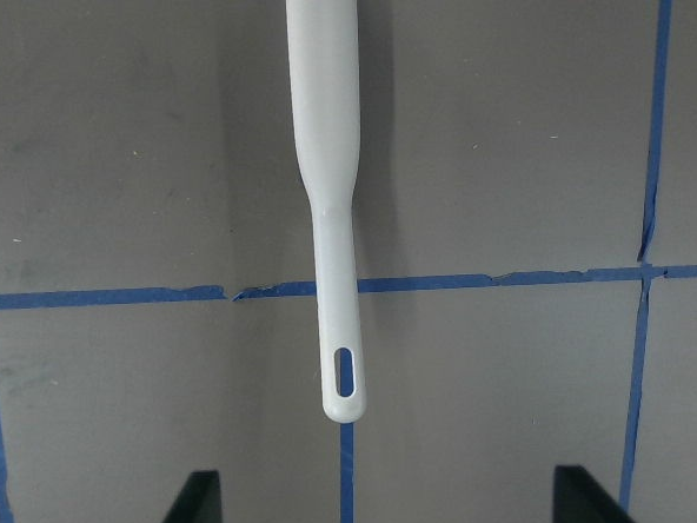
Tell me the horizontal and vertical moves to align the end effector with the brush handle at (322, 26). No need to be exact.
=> 0.03 meters left and 0.18 meters up, then it's aligned.
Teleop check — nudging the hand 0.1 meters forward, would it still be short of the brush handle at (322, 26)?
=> yes
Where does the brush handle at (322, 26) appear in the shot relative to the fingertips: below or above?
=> In the shot, the brush handle at (322, 26) is above the fingertips.
